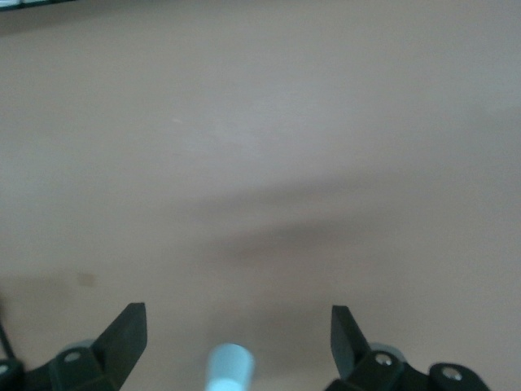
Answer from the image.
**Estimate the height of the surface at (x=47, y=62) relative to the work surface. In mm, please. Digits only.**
0

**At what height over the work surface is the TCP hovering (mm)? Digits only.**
381

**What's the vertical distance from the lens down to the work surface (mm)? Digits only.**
536

